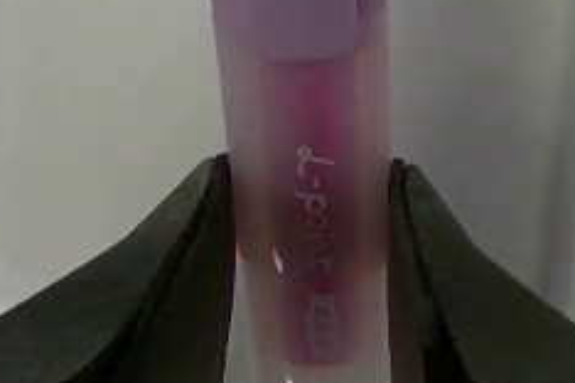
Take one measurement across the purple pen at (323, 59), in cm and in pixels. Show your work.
Physical span ≈ 2.3 cm
Endpoints: (219, 63), (383, 57)
Span in pixels = √((383 − 219)² + (63 − 57)²) = 164 px
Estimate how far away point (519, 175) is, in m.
0.24
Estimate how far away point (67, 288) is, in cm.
9.5
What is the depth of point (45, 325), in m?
0.09
